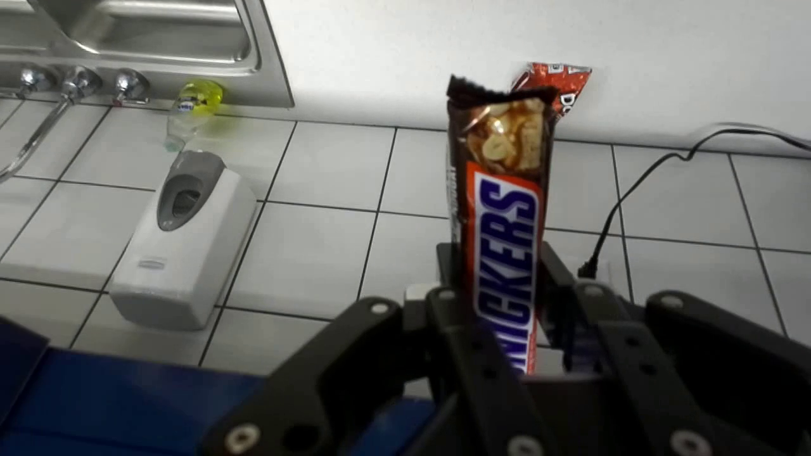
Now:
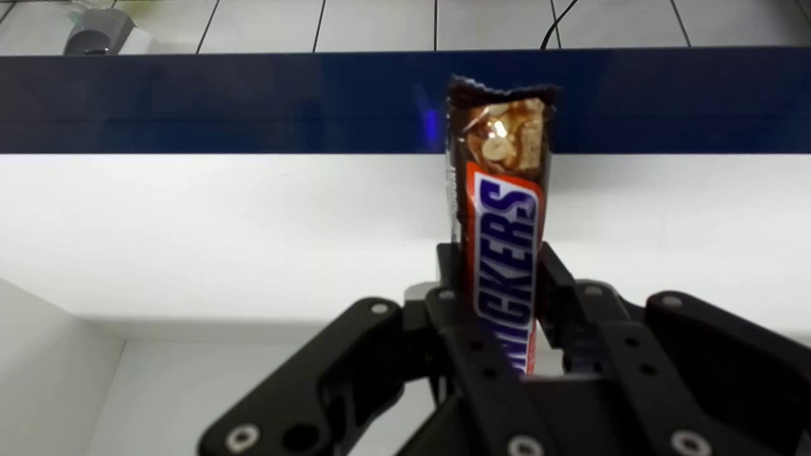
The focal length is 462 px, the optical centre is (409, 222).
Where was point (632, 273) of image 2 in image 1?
out of view
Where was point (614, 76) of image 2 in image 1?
out of view
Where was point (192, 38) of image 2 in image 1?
[269, 163]
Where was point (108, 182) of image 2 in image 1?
out of view
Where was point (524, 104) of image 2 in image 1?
moved
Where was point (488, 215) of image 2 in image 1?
moved
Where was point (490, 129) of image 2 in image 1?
moved
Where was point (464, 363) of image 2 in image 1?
on the gripper
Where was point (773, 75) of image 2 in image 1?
out of view
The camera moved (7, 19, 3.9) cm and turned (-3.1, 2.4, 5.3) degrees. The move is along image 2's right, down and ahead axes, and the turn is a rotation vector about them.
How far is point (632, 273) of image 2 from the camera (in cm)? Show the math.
Same point in image 1: out of view, so can't triangulate
Depth ≈ 31.9 cm
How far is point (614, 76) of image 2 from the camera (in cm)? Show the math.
Same point in image 1: out of view, so can't triangulate
Depth ≈ 23.4 cm
